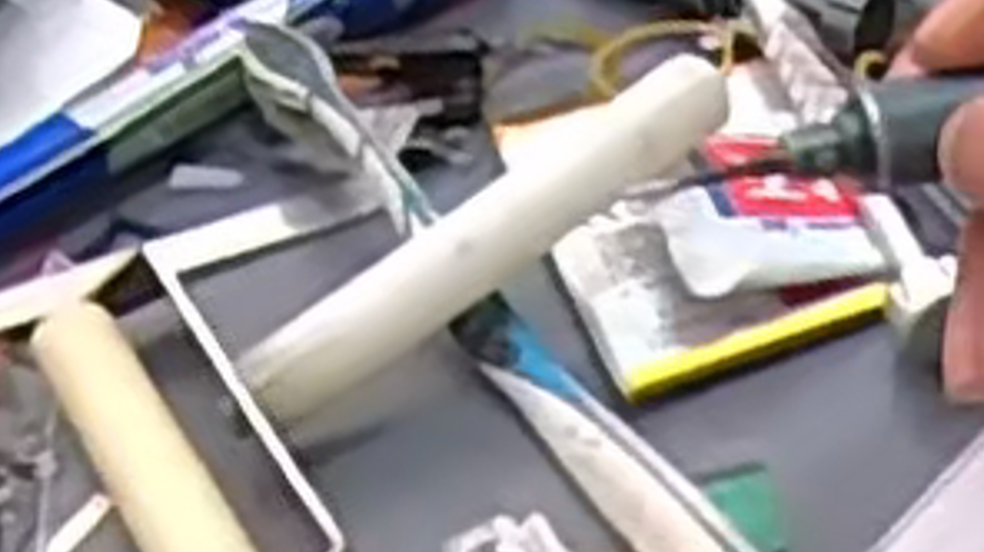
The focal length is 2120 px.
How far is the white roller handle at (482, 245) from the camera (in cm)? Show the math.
Edges: (261, 407), (719, 69)
Actual size ≈ 10.0 cm
Apparent size = sqrt((719 - 261)^2 + (407 - 69)^2) = 569 px
Depth = focal length * actual size / apparent size = 2120 * 10.0 / 569 = 37.3 cm
